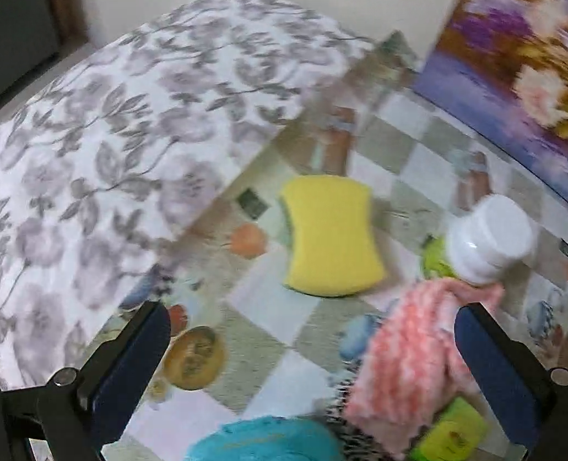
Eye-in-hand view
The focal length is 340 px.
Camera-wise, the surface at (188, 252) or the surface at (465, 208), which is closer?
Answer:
The surface at (188, 252)
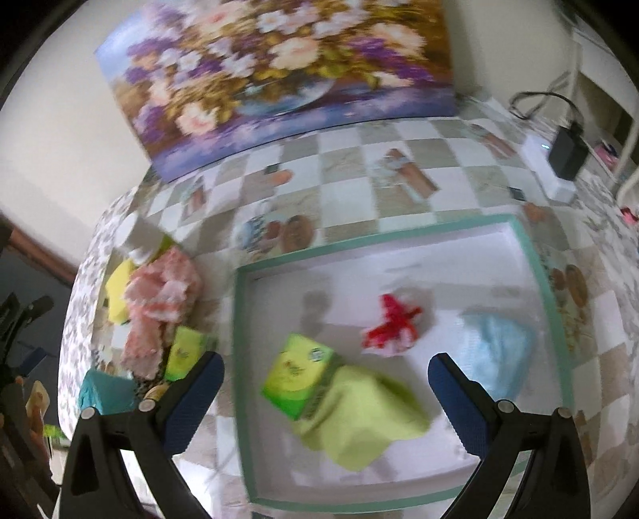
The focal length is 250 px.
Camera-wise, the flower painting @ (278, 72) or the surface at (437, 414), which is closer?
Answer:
The surface at (437, 414)
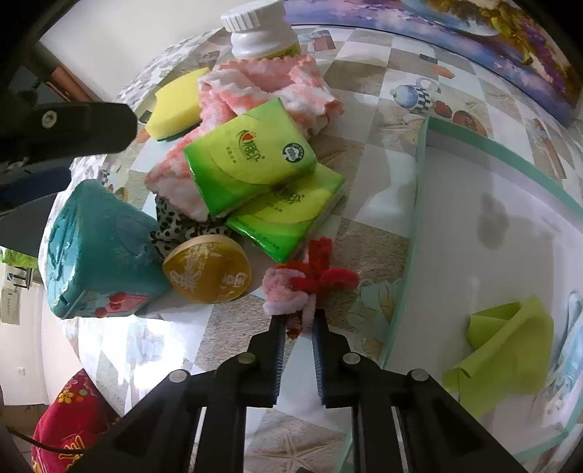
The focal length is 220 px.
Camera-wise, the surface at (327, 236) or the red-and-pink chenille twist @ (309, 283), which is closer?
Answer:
The red-and-pink chenille twist @ (309, 283)
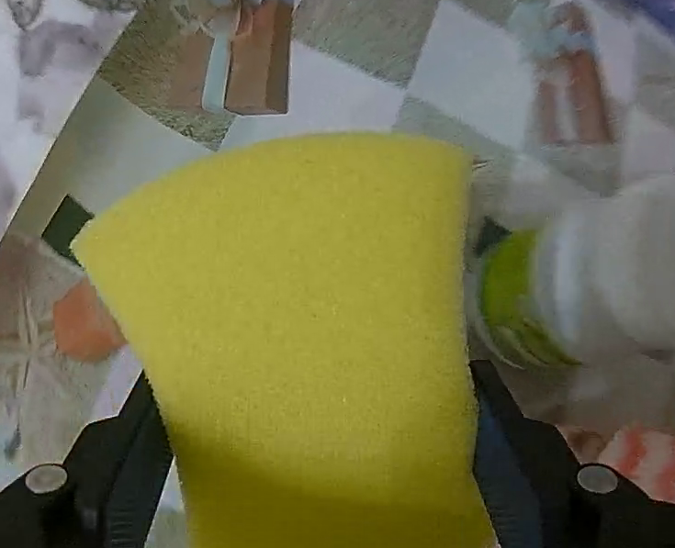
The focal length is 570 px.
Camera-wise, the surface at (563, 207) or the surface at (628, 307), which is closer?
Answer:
The surface at (628, 307)
